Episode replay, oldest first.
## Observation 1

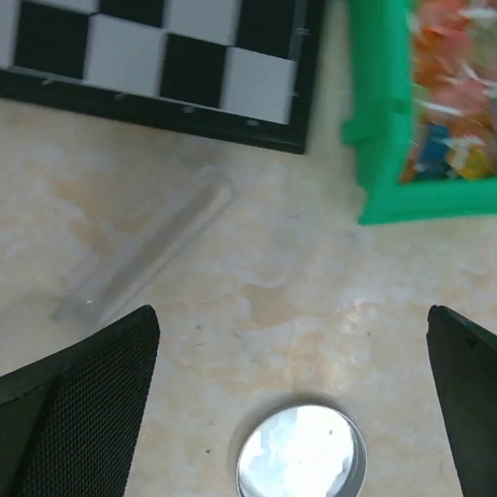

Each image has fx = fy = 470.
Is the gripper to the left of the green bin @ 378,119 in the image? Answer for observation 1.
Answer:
Yes
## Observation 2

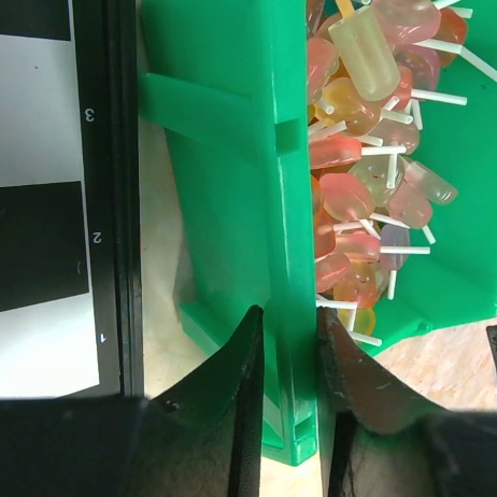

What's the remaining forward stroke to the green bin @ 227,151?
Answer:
Around 0.017m forward.
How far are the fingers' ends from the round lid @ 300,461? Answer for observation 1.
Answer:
Close to 0.188m.
